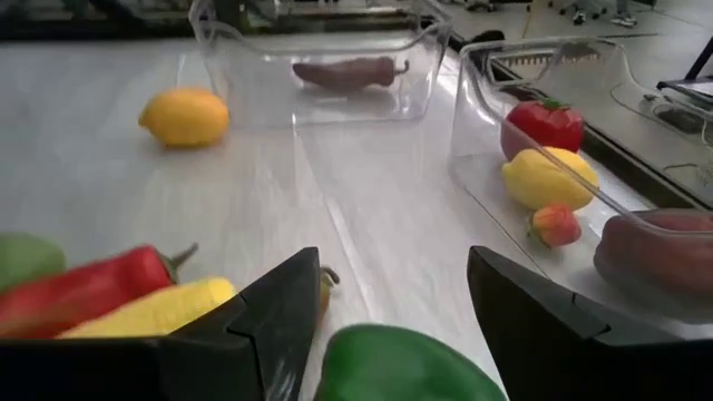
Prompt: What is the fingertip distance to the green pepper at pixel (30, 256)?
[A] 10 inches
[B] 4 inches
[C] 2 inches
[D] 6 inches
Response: A

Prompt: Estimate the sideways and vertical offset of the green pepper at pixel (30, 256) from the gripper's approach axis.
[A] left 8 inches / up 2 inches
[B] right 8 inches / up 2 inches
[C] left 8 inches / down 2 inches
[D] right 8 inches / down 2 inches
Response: C

